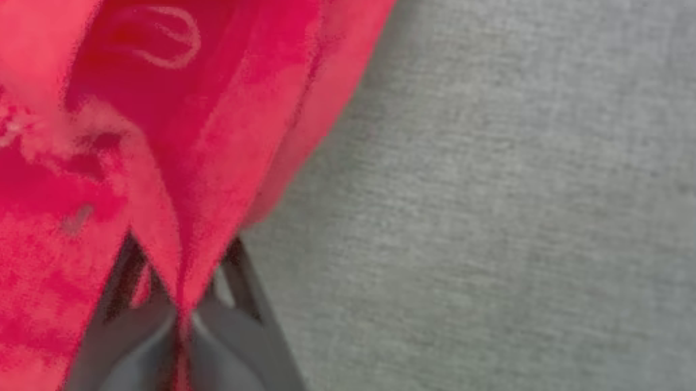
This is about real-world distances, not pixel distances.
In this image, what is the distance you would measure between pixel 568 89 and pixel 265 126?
0.238 ft

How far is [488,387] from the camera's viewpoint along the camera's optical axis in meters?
0.162

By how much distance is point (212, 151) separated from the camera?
0.150 metres

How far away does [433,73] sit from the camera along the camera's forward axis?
170 millimetres

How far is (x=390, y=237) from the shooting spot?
164mm

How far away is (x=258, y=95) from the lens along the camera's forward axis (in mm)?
154

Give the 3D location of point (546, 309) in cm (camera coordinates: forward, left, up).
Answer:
(16.5, -4.3, -2.6)

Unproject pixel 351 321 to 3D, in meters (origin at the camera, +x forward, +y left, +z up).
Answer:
(0.162, 0.000, -0.030)

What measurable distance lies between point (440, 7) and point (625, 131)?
51 mm

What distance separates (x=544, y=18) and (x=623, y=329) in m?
0.074

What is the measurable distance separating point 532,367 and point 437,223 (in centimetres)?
3.8

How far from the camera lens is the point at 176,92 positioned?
0.158 m

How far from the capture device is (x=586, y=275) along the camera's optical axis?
0.545ft

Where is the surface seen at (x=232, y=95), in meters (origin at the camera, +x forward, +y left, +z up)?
(0.157, 0.027, 0.024)

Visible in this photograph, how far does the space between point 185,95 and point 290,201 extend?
0.037 metres

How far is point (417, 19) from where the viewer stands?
0.172m

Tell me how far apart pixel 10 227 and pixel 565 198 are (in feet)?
0.438

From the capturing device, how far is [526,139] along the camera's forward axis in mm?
169
